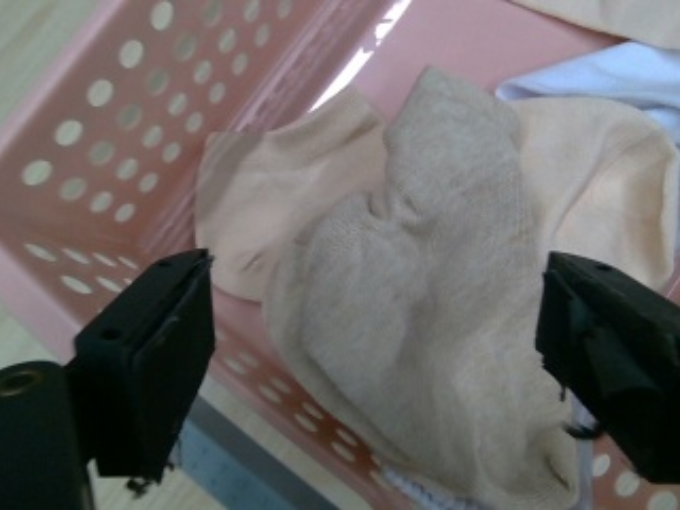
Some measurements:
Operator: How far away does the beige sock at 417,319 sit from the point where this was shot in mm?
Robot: 136
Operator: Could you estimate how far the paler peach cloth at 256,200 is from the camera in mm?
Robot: 190
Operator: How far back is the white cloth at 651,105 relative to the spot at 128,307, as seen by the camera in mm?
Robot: 83
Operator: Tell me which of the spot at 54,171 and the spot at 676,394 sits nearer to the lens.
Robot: spot at 676,394
